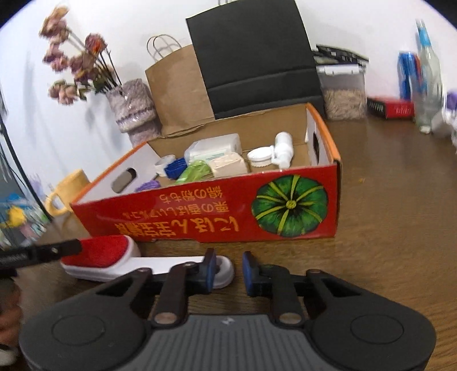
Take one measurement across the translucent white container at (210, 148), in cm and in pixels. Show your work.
True size ~ 9.5 cm
Edge pixels: (184, 153), (240, 143)
Size in pixels = sqrt((240 - 184)**2 + (153 - 143)**2) = 57 px
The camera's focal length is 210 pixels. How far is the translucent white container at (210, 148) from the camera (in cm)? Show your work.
Distance from the camera = focal length * true size / size in pixels = 210 * 9.5 / 57 = 35.0 cm
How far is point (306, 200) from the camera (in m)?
0.15
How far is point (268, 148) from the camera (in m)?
0.32
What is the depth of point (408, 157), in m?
0.22
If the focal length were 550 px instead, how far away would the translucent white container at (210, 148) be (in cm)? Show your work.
Distance from the camera = focal length * true size / size in pixels = 550 * 9.5 / 57 = 91.7 cm
